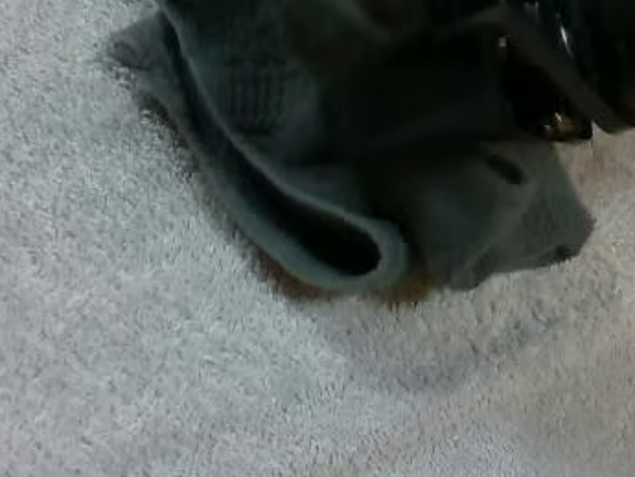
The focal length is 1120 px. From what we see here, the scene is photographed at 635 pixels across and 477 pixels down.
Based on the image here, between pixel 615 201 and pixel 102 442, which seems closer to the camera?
pixel 102 442

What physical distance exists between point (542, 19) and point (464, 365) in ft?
0.492

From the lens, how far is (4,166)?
12.27 inches

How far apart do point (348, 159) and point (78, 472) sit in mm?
115

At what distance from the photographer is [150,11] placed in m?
0.353

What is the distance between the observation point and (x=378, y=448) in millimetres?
340

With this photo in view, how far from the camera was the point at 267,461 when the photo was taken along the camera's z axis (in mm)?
319

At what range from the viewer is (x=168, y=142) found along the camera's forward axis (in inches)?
13.40

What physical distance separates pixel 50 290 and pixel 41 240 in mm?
14

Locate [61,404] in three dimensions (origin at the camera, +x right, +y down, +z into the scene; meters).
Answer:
(-0.066, 0.043, 0.297)

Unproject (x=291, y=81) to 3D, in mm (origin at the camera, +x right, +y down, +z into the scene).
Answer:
(-7, -45, 332)

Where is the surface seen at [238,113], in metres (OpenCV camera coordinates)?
(-0.023, -0.037, 0.337)

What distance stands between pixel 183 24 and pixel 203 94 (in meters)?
0.022

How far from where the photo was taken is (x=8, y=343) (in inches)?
11.61

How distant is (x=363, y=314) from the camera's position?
0.356 metres

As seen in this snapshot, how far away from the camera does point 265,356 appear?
0.331 meters

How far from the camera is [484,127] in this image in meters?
0.297

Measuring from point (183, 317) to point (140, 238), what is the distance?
0.025 meters

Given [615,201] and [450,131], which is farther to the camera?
[615,201]

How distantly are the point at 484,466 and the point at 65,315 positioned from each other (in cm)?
14.1

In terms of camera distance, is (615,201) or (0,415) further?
(615,201)
